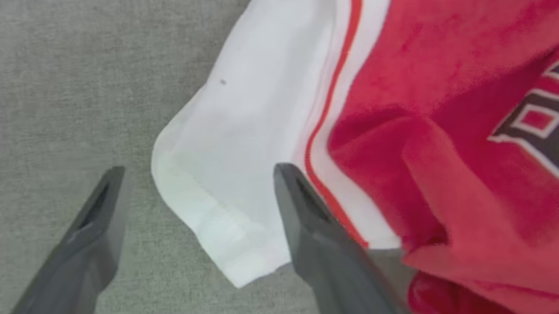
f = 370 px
what is distance of the point at (111, 69) to the camera
Answer in a sentence.
Answer: I'd estimate 0.148 m.
does the camera sit more than 0.21 m from the point at (251, 47)
(Y/N)
Answer: N
What's the z-distance of the point at (505, 73) from the camera? Tell me briefly.
Answer: About 0.151 m.
Which is nearer in depth, the point at (77, 87) or the point at (558, 283)? Answer in a sentence.
Answer: That would be the point at (558, 283).
distance camera the point at (448, 75)
Answer in a sentence.
Answer: The depth is 0.148 m.
How far does the camera sit from the point at (113, 70)? Tell me briefly.
Answer: Looks like 0.148 m.
